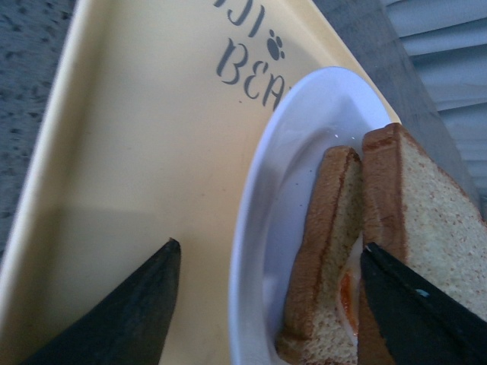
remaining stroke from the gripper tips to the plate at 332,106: 75 mm
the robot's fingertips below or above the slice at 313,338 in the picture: above
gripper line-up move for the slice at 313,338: right 22 mm and down 54 mm
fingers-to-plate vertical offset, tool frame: up 28 mm
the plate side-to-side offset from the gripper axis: right 36 mm
